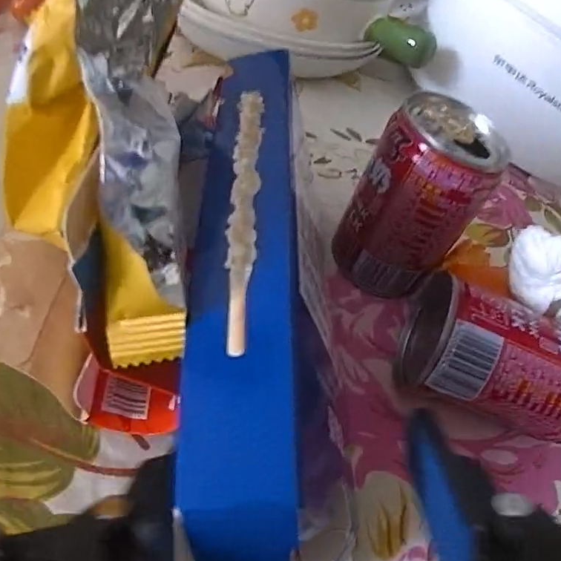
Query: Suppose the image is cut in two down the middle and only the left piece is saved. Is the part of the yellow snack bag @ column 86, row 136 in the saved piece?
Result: Yes.
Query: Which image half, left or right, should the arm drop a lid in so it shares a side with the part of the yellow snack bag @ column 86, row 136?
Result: Left.
